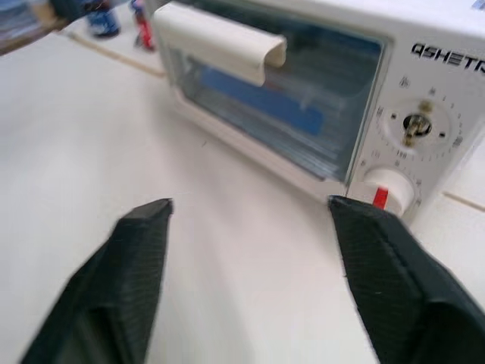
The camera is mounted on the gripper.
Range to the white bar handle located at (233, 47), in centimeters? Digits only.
20.3
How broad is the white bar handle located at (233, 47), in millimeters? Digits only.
34
